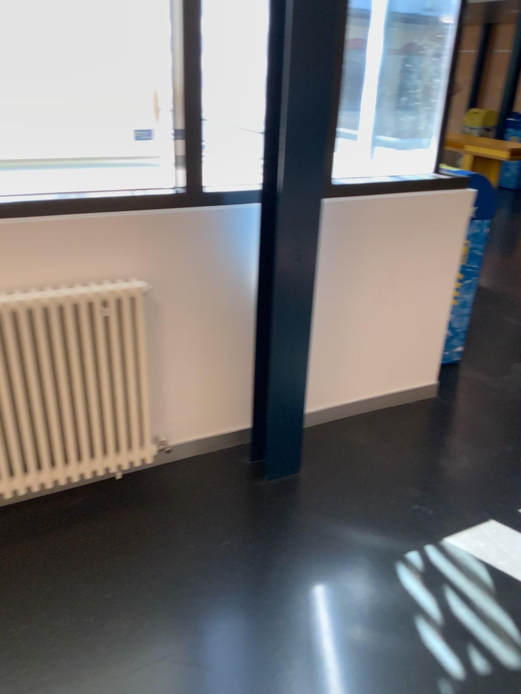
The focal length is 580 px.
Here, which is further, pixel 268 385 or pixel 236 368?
pixel 236 368

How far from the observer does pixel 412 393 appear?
305 centimetres

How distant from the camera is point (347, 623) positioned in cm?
174

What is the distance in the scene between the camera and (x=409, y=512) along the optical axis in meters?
2.20

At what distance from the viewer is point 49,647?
1634 millimetres

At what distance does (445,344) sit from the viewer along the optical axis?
11.0ft

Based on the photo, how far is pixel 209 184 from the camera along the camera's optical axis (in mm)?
2066

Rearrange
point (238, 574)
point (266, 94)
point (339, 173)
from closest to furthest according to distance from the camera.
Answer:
point (266, 94), point (238, 574), point (339, 173)

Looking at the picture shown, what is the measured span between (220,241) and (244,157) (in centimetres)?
33

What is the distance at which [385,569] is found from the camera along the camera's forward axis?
6.36ft

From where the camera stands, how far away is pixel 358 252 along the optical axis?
2.51 meters

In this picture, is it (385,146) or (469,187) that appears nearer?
(385,146)

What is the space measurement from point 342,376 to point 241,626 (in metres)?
1.32

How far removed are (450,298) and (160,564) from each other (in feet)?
7.19

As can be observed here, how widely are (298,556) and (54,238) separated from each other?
1.35 meters

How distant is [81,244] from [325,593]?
1.40 metres

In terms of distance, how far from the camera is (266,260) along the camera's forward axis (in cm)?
198

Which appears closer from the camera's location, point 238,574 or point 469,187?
point 238,574

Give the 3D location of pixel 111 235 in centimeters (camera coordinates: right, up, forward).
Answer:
(-51, 36, 197)

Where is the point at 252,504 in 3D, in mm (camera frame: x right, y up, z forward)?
(-27, -634, 2211)

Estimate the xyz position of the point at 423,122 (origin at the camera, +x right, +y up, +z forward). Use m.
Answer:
(0.72, 0.95, 2.52)

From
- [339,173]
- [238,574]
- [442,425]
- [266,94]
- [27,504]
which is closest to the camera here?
[266,94]

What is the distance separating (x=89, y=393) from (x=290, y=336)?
0.76 metres
